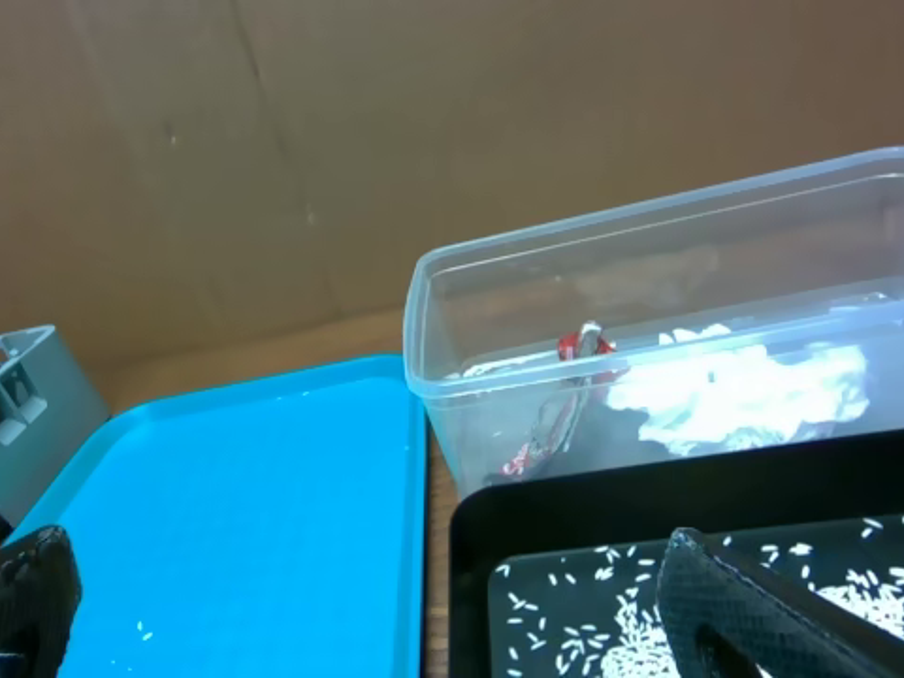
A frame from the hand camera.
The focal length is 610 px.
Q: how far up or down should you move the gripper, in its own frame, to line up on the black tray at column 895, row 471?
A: 9.1 centimetres down
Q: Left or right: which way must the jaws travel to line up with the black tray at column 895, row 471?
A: Right
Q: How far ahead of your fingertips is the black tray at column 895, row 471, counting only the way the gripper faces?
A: 14.4 centimetres
